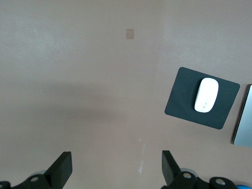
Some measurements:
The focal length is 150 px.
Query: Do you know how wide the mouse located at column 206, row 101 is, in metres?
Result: Close to 0.059 m.
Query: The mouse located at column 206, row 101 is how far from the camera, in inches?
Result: Approximately 18.7 in.
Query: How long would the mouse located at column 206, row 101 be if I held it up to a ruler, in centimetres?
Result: My estimate is 11.0 cm.
